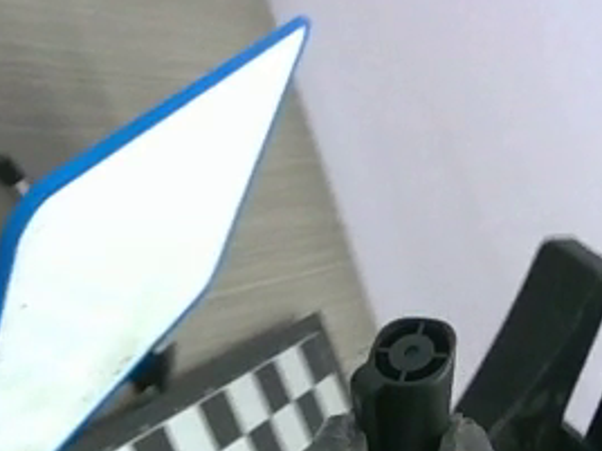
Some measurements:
How far off is point (338, 223) from whoever took this picture? Answer: It's about 94.0 cm away.
How far off is point (245, 268) from whoever took this picture? Answer: It's about 78.0 cm away.
How far off is point (317, 286) from whoever took this picture? Answer: It's about 86.7 cm away.
How far off is point (347, 95) from whoever took this picture? Answer: It's about 96.4 cm away.
How far off is point (515, 427) from whoever took this picture? Answer: It's about 24.1 cm away.
How far off is point (21, 90) from whoever took this picture? Answer: It's about 63.7 cm away.
